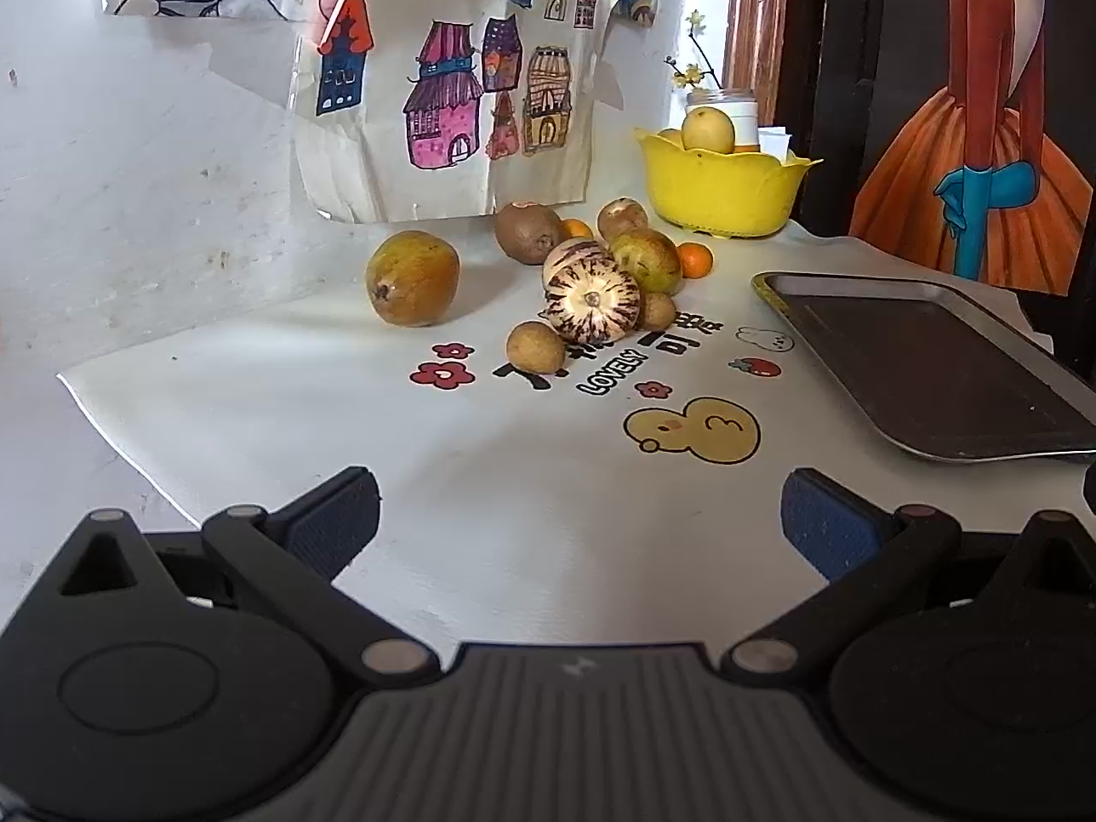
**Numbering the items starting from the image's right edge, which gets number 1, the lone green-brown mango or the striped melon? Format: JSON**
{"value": "the striped melon"}

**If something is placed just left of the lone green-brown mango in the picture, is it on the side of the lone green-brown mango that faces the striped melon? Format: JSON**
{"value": "no"}

